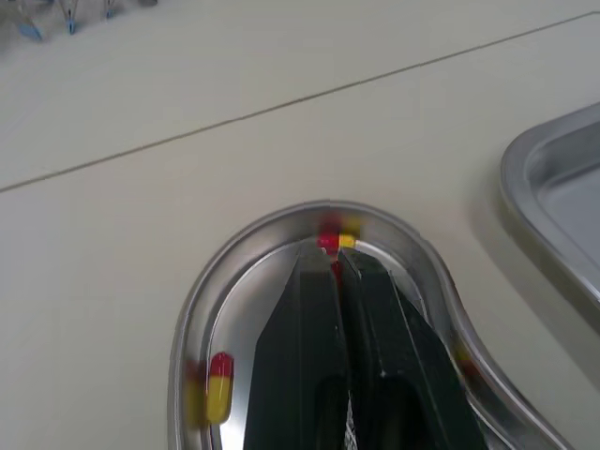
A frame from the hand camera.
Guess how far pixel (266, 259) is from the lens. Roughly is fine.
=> In this image, the depth of pixel (266, 259) is roughly 18 centimetres.
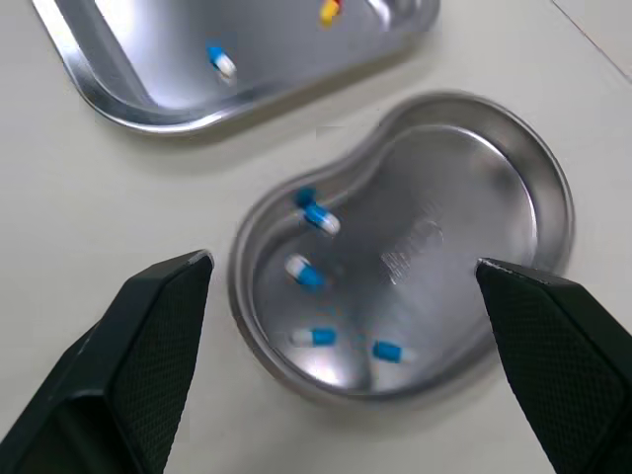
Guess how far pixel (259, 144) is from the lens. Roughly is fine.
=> In this image, the depth of pixel (259, 144) is roughly 20 centimetres.
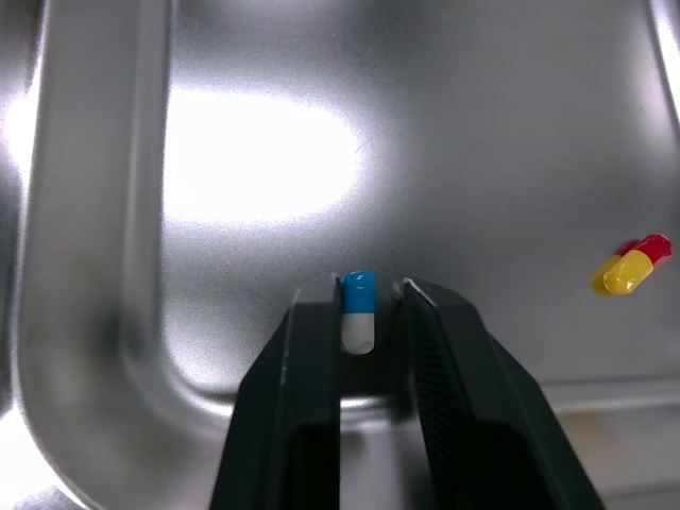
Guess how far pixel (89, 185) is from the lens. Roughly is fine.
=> In this image, the depth of pixel (89, 185) is roughly 9 centimetres.
